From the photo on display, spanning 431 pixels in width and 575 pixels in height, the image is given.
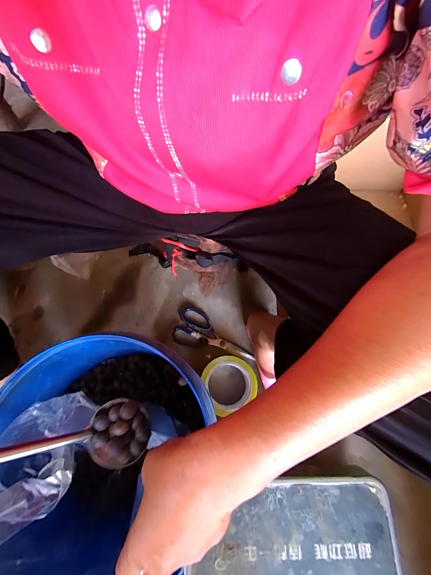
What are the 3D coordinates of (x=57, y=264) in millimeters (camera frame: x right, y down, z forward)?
(-360, -52, 574)

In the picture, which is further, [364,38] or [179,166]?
[179,166]

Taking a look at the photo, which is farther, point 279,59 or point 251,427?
point 251,427

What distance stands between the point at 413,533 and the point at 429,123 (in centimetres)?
68.7

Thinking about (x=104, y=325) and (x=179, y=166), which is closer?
(x=179, y=166)

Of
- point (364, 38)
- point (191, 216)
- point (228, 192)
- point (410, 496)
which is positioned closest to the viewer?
point (364, 38)

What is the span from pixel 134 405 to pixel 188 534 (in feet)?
0.343

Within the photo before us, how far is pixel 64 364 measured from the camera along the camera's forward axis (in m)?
0.343

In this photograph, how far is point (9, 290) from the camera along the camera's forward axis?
1.853 ft

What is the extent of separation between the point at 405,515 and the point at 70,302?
0.797 meters

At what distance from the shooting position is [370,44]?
4.89 inches

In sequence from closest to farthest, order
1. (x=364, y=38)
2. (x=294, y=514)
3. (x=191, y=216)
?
(x=364, y=38) < (x=191, y=216) < (x=294, y=514)

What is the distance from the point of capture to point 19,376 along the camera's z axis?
11.25 inches

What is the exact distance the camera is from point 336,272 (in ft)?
0.755

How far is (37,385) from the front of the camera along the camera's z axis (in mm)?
326

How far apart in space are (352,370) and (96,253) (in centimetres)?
60.0

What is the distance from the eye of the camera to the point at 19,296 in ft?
1.869

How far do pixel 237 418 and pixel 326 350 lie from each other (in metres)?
0.070

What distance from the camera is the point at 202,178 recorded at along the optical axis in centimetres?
19.8

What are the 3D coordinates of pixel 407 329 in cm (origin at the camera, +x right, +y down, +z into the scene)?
(10.1, 2.2, 13.3)

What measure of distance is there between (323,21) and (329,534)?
1.839 feet

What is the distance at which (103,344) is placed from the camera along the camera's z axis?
337 mm

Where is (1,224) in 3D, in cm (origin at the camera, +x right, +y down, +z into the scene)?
(-23.4, -6.9, 27.6)
